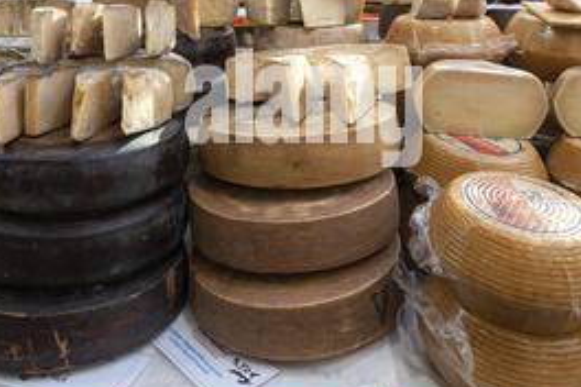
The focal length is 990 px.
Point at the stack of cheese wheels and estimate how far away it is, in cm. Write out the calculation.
Location: (296, 229)
Edges: (284, 359), (311, 53)
Size in pixels = sqrt((311 - 284)^2 + (359 - 53)^2) = 307 px
True size: about 45.1 cm
Depth = focal length * true size / size in pixels = 990 * 45.1 / 307 = 145.4 cm
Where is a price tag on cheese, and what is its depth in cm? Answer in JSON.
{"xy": [212, 363], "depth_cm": 141.6}
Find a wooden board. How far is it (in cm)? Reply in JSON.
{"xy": [577, 18], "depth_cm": 177.5}
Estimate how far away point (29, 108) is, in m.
1.430
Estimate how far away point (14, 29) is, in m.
1.930
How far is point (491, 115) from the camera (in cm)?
170.6
